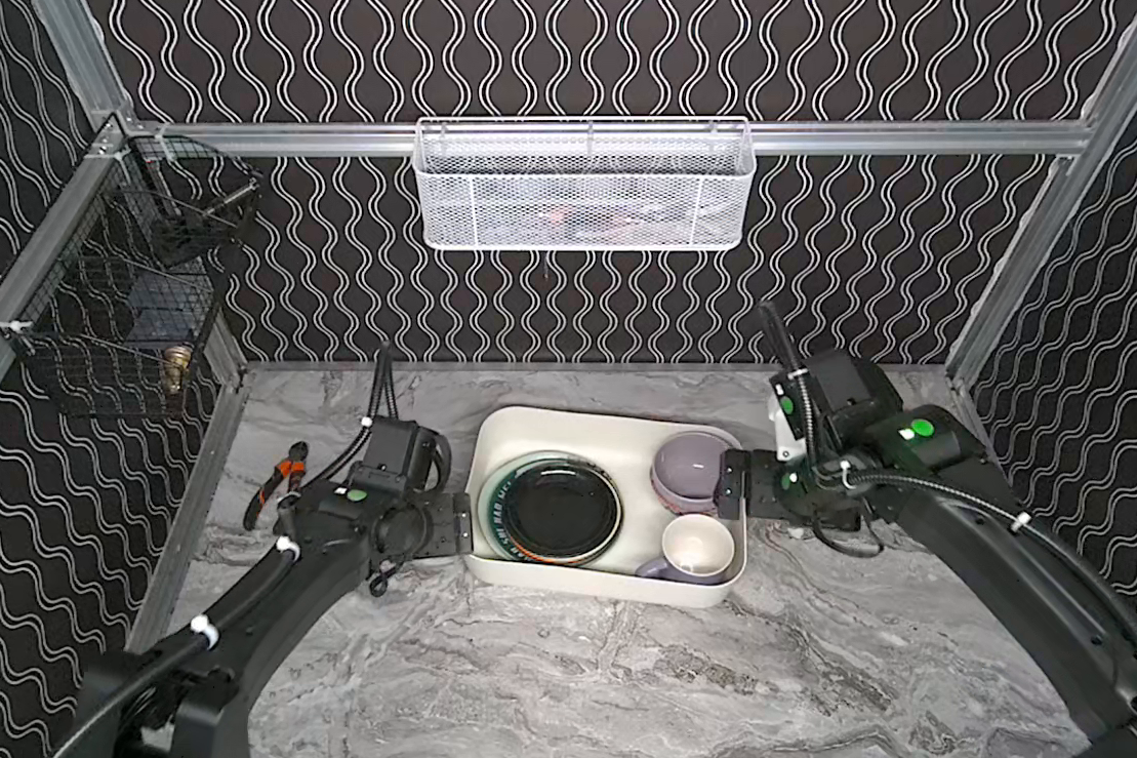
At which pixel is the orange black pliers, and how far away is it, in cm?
(298, 448), 111.2 cm
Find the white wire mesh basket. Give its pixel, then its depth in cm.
(678, 192), 96.3 cm
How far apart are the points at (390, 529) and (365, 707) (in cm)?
35.2
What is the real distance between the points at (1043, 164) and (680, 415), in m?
0.574
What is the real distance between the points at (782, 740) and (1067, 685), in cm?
44.9
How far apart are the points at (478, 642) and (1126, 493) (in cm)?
78.4
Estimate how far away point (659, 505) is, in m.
1.027
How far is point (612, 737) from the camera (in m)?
0.867
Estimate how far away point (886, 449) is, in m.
0.539
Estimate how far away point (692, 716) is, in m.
0.880
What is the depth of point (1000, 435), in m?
1.180
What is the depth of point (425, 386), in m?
1.207
